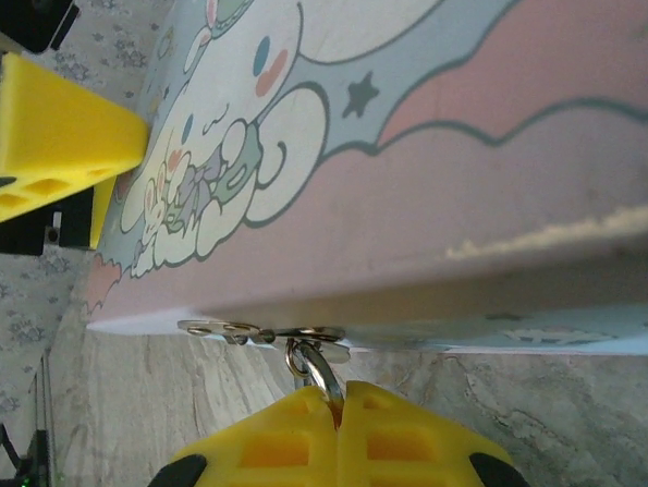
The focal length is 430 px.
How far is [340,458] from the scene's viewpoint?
6.3 centimetres

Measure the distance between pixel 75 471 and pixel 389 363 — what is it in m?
0.36

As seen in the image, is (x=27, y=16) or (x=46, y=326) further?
(x=46, y=326)

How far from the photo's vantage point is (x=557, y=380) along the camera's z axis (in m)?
0.09

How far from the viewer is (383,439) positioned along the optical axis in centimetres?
7.2

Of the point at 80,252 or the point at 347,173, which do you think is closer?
the point at 347,173

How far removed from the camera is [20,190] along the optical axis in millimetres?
124

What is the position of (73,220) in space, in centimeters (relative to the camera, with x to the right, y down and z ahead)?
(-11.3, -1.0, 19.3)

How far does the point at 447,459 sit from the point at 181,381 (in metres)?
0.21

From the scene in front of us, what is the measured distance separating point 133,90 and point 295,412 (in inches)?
28.79

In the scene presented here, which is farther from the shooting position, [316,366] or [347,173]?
[316,366]

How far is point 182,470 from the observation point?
0.06m

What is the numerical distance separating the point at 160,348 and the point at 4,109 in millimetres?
201

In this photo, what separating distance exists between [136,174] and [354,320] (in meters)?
0.10

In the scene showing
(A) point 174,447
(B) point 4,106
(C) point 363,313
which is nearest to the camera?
(C) point 363,313

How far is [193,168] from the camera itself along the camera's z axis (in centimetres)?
9.1

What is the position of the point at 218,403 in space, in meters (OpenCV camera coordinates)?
(-0.051, 0.077, 0.204)

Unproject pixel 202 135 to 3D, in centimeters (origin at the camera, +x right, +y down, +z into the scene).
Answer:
(-2.6, -2.3, 9.3)

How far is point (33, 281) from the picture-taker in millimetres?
657

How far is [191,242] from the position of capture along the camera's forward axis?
80mm

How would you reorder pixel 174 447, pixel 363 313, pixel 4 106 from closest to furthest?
pixel 363 313 < pixel 4 106 < pixel 174 447

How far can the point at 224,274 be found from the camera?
0.07 metres

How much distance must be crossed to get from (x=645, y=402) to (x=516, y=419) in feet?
0.09
